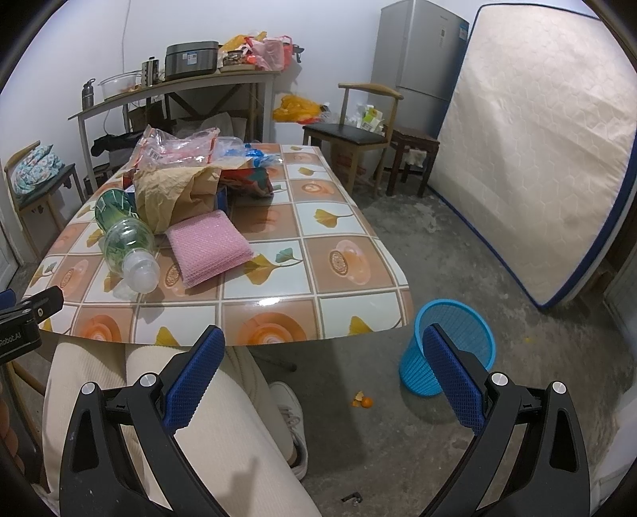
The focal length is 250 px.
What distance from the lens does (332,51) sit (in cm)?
163.6

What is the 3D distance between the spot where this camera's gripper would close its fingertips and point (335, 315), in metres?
0.120

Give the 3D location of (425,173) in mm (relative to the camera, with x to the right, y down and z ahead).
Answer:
(686, -603, 1502)

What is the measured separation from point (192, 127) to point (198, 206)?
4.760 feet

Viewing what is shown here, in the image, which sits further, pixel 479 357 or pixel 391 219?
pixel 391 219

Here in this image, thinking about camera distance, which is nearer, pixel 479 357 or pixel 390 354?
pixel 479 357

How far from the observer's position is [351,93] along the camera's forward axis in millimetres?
1948

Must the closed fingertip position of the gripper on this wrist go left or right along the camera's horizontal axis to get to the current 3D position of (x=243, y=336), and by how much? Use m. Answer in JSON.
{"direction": "left", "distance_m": 0.078}

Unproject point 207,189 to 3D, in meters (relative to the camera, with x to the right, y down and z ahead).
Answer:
(-0.145, -0.088, 0.268)

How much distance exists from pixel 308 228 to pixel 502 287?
3.809ft

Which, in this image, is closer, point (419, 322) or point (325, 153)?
point (419, 322)

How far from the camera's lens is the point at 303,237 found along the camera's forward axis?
323mm

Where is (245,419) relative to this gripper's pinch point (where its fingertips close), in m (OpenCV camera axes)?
(-0.081, 0.121, 0.070)

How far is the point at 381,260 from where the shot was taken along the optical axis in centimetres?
30.7

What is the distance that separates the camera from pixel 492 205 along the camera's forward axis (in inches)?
47.26

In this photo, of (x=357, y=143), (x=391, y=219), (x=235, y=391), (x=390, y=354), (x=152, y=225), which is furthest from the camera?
(x=391, y=219)

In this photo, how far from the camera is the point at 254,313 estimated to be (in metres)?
0.229

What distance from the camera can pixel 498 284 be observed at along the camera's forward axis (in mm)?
1030

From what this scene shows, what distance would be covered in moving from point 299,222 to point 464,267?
3.436 feet

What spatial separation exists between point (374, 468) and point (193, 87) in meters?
1.509

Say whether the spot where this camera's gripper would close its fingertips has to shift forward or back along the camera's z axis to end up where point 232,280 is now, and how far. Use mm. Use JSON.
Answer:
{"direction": "forward", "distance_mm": 121}

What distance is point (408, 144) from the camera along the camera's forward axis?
1324 millimetres

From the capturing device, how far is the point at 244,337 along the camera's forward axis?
0.215 m

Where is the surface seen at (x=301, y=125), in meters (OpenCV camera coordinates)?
(-0.190, -1.082, 1.729)

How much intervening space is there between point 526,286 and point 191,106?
2685 mm

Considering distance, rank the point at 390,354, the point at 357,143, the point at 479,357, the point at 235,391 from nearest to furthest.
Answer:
the point at 235,391 < the point at 479,357 < the point at 390,354 < the point at 357,143

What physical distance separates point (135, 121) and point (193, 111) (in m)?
0.506
